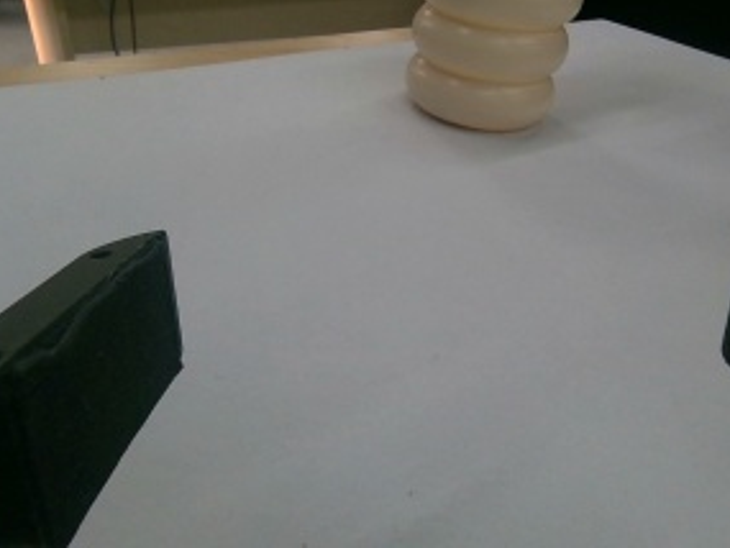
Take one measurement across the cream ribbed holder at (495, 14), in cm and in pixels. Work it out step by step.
Physical size ~ 9.7 cm
Edges: (414, 21), (563, 56)
Apparent size = sqrt((563 - 414)**2 + (56 - 21)**2) = 153 px
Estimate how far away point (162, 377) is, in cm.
8.7
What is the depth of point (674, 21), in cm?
75.6
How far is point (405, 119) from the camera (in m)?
0.374
